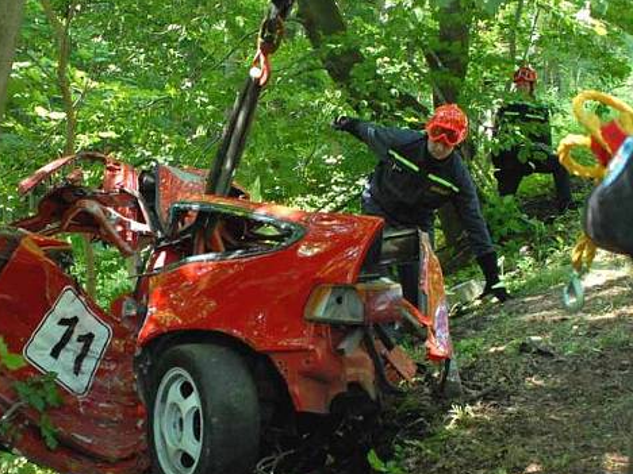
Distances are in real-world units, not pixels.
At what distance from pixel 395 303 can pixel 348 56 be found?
510 cm

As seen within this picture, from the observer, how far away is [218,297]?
14.2 ft

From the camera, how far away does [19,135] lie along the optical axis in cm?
862

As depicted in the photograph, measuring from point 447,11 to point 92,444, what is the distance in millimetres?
5646

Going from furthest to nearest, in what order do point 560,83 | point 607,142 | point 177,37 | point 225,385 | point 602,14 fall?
point 560,83, point 177,37, point 602,14, point 225,385, point 607,142

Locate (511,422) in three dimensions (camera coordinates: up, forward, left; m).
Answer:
(-1.00, 4.87, -1.05)

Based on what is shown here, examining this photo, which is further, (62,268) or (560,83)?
(560,83)

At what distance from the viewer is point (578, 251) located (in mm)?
2401

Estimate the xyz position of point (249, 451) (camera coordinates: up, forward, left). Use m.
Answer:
(-0.94, 4.06, 0.29)

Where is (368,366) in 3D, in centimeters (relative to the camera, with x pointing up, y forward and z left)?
(-62, 436, -25)

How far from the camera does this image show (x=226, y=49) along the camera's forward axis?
367 inches

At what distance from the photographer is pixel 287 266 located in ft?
14.0

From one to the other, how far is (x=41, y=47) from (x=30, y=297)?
568 cm

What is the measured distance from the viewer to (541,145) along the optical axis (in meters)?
9.84

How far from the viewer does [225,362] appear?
13.5 feet

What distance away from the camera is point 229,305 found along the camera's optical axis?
4281mm

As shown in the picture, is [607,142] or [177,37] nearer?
[607,142]

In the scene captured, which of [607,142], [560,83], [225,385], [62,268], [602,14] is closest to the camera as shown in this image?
[607,142]

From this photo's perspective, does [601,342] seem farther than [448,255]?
No

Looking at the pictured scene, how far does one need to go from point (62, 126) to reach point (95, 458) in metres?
4.65

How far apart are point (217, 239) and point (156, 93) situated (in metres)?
4.41

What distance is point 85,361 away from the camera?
5050 millimetres

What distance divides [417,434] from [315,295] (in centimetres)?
125
